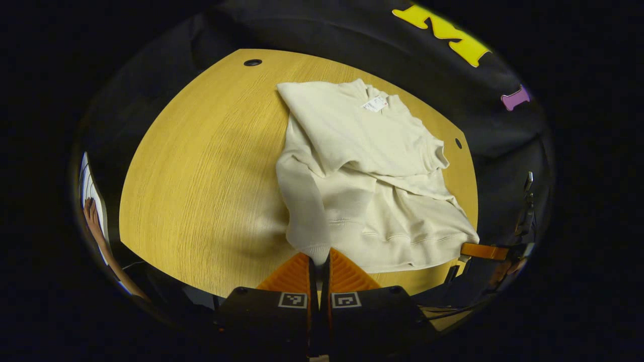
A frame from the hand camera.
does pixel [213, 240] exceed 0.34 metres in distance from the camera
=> no
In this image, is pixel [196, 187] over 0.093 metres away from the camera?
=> yes
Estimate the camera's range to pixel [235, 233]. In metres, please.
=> 0.184 metres
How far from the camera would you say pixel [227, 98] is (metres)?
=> 0.213 metres
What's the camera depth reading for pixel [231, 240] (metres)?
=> 0.180 metres
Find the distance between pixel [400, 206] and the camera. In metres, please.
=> 0.246 metres
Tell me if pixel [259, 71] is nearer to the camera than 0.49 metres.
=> yes
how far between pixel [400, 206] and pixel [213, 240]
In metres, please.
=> 0.293 metres
